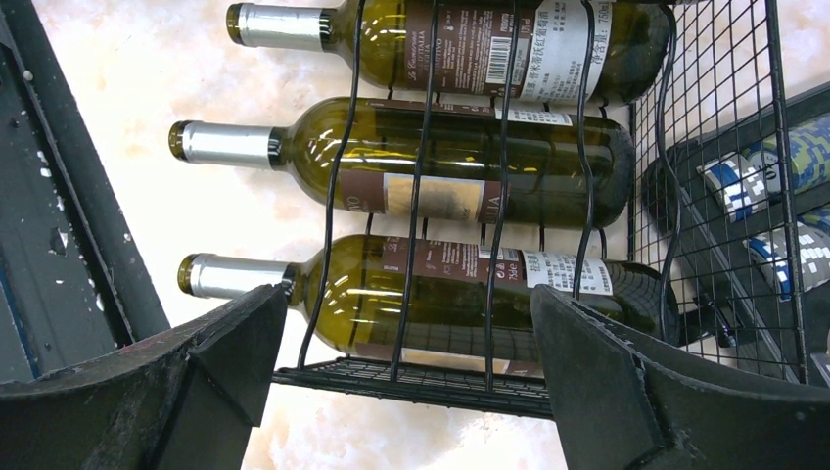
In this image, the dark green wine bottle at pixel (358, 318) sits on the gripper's left.
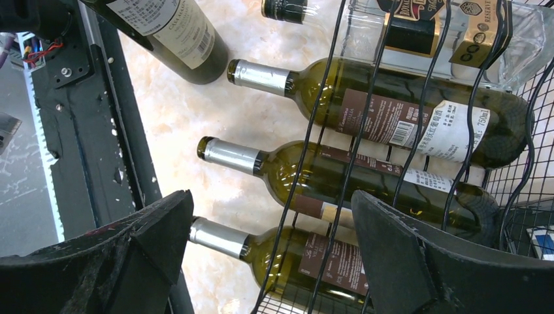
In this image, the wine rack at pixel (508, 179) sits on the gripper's right.
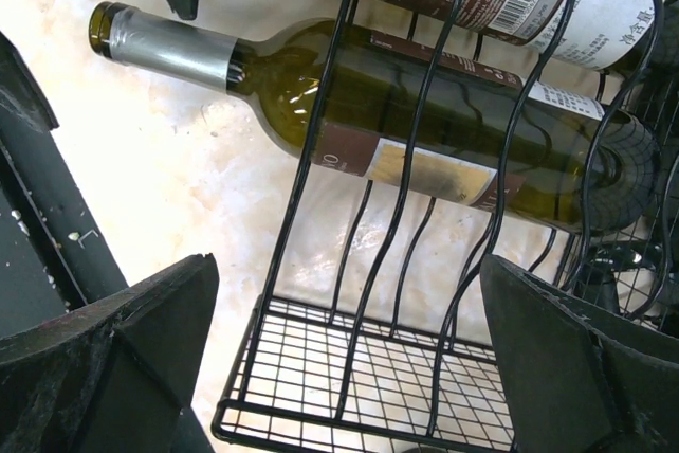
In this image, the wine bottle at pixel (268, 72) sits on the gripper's left.
